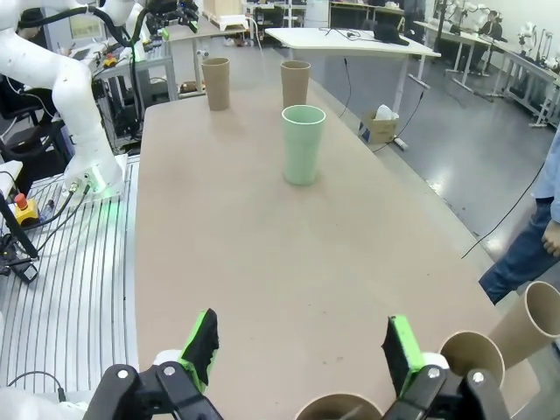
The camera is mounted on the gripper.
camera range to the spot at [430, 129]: 278.7 cm
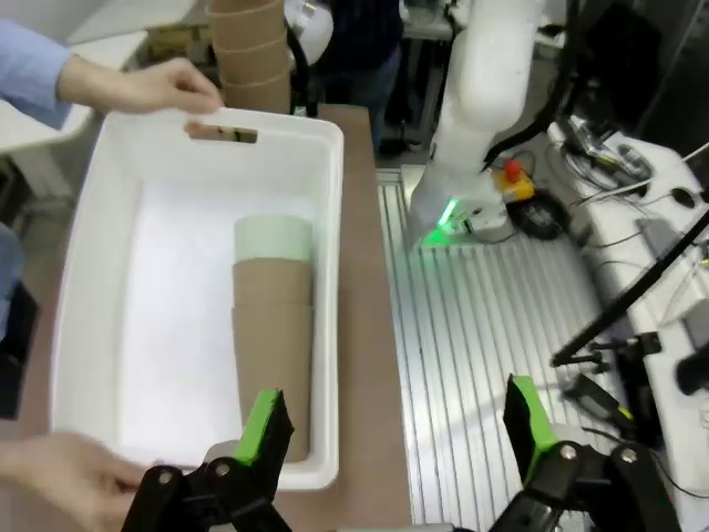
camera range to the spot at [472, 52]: 52.6 cm
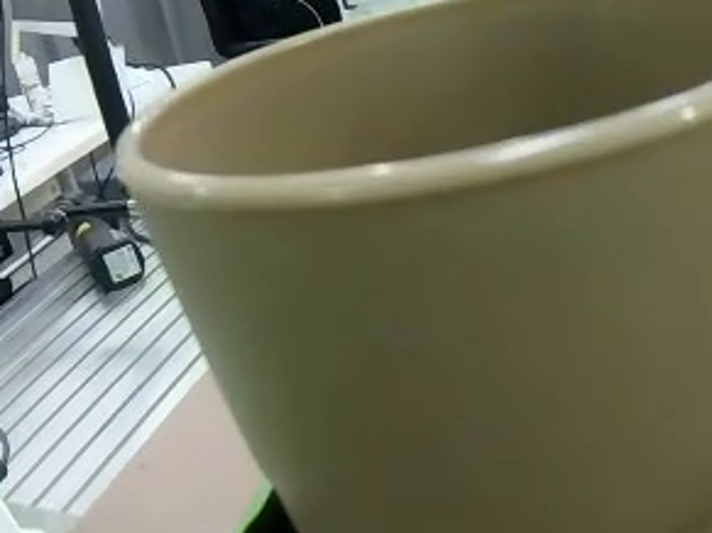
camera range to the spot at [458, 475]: 7.4 cm
